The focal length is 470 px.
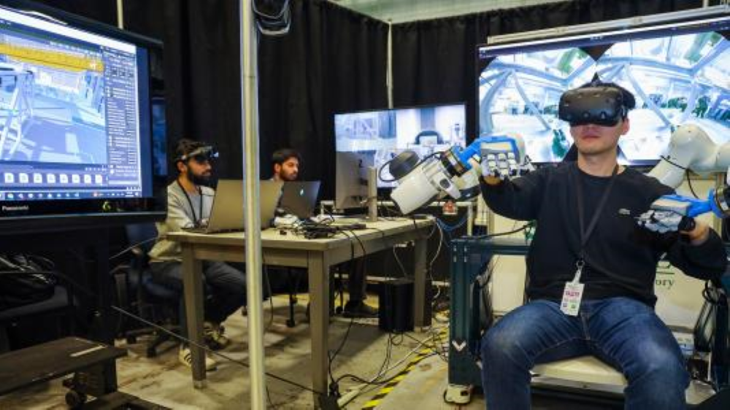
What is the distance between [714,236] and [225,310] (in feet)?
7.55

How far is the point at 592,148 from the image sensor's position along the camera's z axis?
151 cm

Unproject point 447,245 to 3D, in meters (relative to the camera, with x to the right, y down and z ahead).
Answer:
(0.68, 0.34, 3.90)

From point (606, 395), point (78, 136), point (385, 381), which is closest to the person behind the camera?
point (78, 136)

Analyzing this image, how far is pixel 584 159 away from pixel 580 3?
328 cm

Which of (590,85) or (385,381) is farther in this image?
(385,381)

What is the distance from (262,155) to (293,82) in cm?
71

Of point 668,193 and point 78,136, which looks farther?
point 668,193

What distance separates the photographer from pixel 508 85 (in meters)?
2.43

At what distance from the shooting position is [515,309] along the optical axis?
1503 mm

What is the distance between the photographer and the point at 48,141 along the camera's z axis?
985mm

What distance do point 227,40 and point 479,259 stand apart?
8.75 feet

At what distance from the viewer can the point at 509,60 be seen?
241 centimetres

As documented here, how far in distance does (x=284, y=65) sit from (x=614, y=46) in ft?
8.71

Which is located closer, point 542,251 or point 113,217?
point 113,217

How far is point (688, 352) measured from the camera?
1922 mm

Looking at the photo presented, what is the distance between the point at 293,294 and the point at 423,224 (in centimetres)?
103

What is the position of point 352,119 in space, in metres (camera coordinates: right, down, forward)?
(-0.11, -0.79, 4.30)

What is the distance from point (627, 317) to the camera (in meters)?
1.34

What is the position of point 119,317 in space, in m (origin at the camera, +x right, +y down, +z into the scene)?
(-1.44, 0.66, 2.75)

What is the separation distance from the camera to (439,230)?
145 inches

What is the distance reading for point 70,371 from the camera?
1.18 meters

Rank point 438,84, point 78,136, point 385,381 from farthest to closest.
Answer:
point 438,84, point 385,381, point 78,136
